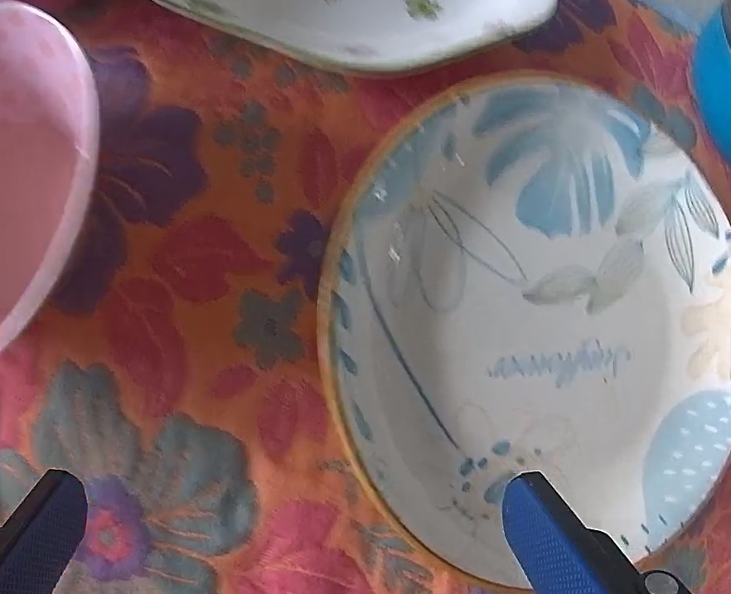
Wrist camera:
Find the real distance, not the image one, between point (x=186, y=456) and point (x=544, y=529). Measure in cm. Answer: 15.9 cm.
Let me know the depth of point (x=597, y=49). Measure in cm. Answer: 25.7 cm.
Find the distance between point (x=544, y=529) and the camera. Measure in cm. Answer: 8.7 cm.
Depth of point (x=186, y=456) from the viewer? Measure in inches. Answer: 7.8 in.
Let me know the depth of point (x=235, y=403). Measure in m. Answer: 0.204 m.
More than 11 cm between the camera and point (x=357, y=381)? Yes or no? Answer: Yes.
